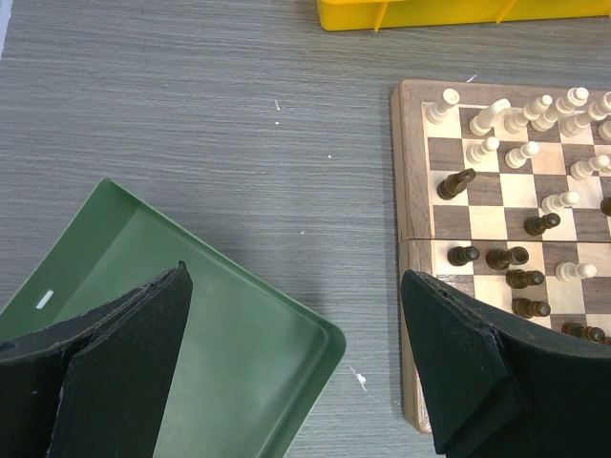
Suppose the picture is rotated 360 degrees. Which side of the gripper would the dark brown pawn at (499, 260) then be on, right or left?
Right
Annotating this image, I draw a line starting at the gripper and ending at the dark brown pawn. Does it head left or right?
Right
